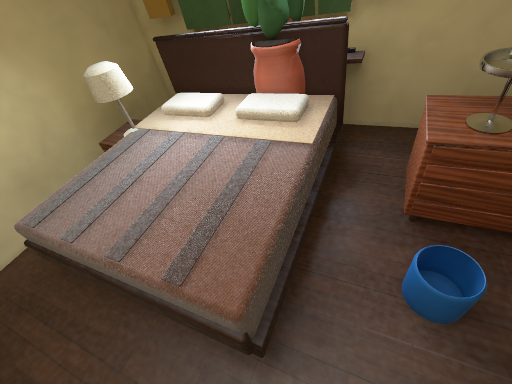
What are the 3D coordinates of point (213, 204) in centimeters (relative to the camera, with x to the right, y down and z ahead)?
(-27.3, 8.0, 164.1)

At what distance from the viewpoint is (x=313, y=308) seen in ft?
5.535

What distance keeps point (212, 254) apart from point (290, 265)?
0.493 metres

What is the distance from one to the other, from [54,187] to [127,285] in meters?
1.929

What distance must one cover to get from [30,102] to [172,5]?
1760 mm

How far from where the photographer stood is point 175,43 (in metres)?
2.705

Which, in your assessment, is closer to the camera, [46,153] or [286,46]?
[286,46]

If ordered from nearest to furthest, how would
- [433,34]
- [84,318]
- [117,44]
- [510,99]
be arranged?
[510,99], [84,318], [433,34], [117,44]

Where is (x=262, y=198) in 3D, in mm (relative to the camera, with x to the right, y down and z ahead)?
(41, 41, 1618)

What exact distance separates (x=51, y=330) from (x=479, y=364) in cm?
275.8

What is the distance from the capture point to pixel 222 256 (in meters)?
1.364

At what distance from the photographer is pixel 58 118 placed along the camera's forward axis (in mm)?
2658

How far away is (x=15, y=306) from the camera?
2.117 meters

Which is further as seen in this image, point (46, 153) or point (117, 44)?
point (117, 44)

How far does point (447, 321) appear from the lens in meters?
1.472

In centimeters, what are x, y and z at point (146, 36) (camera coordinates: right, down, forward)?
(-145.9, -207.2, 341.2)

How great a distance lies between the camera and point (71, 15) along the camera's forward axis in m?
2.613

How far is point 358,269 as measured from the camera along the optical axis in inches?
71.63

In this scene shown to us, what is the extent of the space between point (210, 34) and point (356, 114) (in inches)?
71.41

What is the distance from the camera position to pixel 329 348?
1512mm

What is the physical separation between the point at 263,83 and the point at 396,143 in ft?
5.050

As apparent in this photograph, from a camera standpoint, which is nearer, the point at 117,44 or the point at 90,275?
the point at 90,275

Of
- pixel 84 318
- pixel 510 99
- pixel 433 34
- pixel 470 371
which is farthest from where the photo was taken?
pixel 433 34
